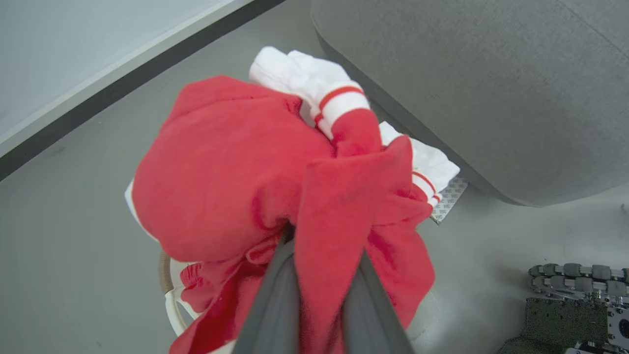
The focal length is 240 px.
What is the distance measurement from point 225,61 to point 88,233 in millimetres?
460

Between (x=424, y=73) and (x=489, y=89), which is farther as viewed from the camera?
(x=424, y=73)

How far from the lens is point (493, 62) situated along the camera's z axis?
0.946 ft

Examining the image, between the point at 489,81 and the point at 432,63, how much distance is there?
80 millimetres

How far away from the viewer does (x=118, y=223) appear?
17.08 inches

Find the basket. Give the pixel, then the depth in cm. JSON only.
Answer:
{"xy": [165, 276], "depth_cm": 27.4}

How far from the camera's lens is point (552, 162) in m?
0.311

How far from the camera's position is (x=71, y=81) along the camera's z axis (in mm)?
422

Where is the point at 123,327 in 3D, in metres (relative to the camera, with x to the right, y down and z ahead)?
(-0.319, 0.233, 0.382)

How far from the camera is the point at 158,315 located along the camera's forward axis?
0.393 m

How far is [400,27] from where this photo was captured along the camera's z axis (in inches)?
13.49

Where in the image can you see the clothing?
(231, 166)

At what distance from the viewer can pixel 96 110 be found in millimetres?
487

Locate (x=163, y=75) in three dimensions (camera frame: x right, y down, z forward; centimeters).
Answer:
(-34.8, -25.7, 53.9)

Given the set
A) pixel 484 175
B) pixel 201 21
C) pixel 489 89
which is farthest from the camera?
pixel 201 21

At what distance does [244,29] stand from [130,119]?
13.74 inches

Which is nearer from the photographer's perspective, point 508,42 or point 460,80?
point 508,42

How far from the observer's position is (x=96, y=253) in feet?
1.359

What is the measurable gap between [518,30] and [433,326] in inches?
18.03
